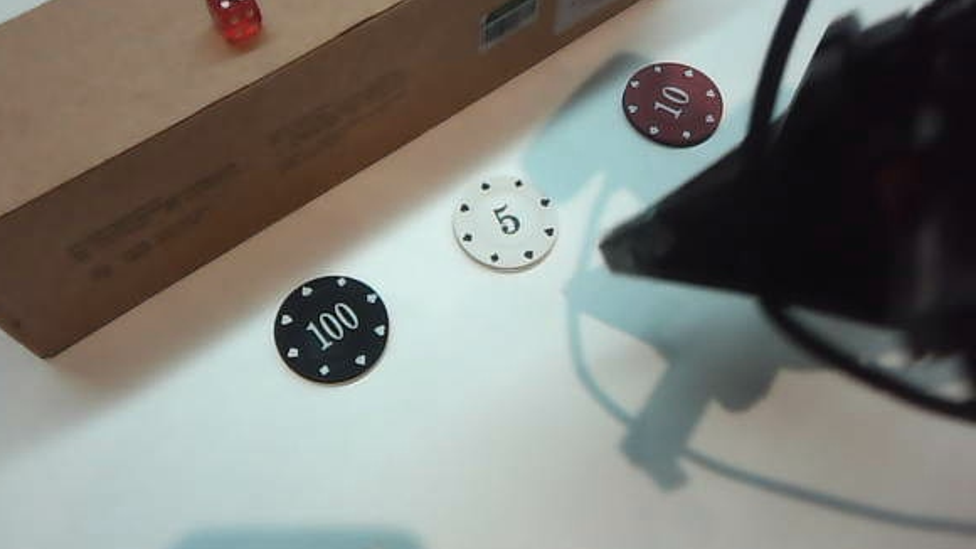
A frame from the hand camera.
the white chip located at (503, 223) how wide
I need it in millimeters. ~38 mm.
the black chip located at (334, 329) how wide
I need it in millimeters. ~38 mm.
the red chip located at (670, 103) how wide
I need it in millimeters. ~39 mm.
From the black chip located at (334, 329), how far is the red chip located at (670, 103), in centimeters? ~15.9 cm.
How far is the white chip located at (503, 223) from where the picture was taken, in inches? ~10.9 in.
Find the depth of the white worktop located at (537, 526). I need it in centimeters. ~23.3 cm.
